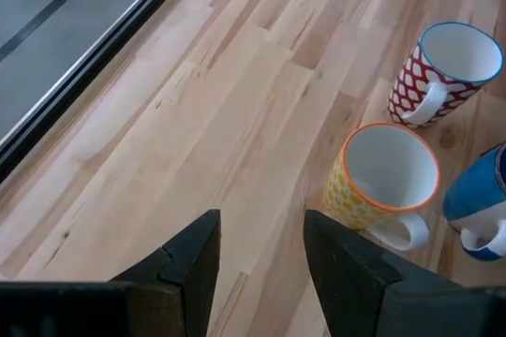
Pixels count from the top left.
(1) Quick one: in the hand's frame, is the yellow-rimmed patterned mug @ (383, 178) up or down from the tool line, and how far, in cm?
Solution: down 6cm
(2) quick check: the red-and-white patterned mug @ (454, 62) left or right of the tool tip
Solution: right
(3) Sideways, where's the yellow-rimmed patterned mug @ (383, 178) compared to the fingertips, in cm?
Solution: right 15cm
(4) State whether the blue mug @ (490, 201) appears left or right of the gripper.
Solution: right
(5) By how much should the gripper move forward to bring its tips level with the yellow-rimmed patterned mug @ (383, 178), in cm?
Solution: 21cm
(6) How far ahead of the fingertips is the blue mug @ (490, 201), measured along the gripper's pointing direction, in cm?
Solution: 15cm
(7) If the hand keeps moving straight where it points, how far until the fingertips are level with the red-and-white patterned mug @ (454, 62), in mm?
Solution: 264mm
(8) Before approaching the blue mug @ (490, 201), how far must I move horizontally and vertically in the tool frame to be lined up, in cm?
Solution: right 21cm, then down 6cm
